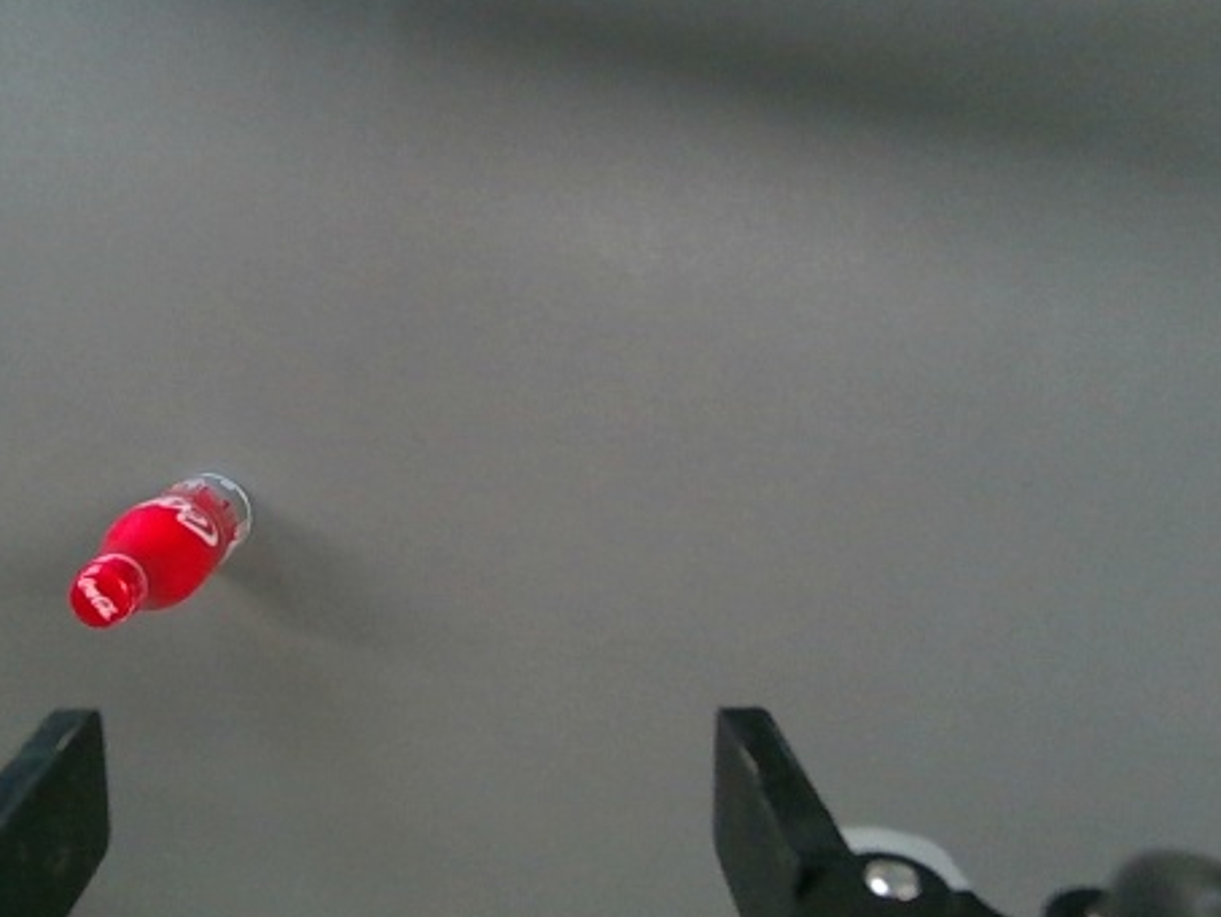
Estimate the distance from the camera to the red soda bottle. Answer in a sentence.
It's roughly 535 millimetres from the lens.
